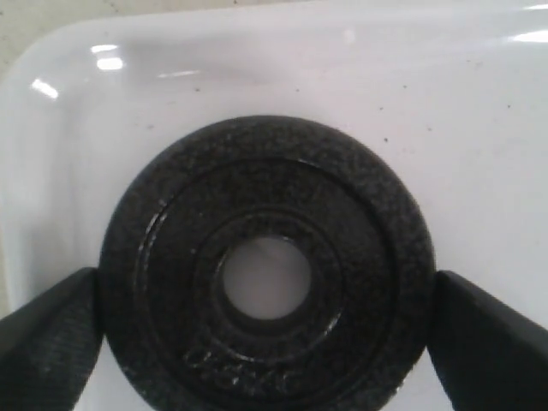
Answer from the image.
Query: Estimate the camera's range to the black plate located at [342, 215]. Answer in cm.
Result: It's about 11.0 centimetres away.
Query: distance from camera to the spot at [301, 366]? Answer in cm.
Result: About 10.7 centimetres.
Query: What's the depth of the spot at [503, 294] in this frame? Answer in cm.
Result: Looks like 12.5 centimetres.
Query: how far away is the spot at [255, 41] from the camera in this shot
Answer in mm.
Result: 118 millimetres.
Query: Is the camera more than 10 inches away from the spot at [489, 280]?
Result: no
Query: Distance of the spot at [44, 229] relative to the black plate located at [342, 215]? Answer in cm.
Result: Around 8.3 centimetres.
